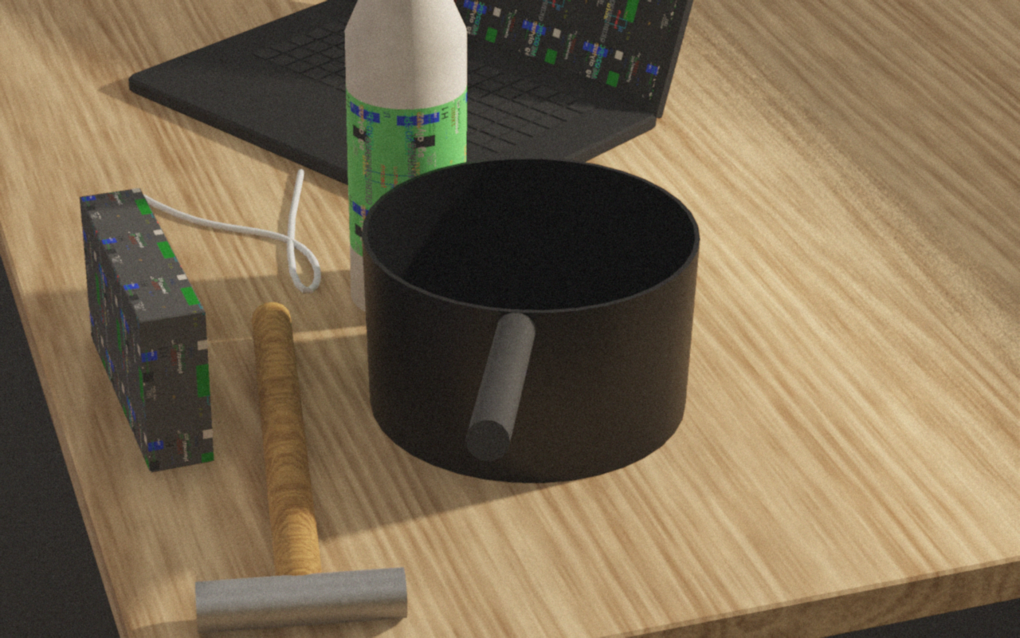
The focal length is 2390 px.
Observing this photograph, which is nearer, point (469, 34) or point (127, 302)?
point (127, 302)

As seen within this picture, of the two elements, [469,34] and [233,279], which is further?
[469,34]

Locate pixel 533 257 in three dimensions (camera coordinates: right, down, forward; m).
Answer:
(0.015, -0.039, 1.530)

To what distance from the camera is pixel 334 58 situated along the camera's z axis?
188.7cm

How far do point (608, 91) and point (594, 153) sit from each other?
9.0 centimetres

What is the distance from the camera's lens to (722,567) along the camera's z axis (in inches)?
51.78

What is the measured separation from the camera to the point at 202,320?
1.35 m

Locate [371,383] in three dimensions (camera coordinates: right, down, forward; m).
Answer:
(-0.083, 0.039, 1.436)

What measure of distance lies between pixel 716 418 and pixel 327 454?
23.8 centimetres

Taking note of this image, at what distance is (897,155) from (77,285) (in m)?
0.61

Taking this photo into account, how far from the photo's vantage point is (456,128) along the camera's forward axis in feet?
4.93

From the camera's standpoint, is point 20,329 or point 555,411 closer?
point 555,411

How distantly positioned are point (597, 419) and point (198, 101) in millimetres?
572

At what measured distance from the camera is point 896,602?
1.31m

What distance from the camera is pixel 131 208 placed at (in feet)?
4.79

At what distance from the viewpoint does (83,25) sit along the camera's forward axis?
6.476 ft

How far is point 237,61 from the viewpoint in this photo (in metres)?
1.88
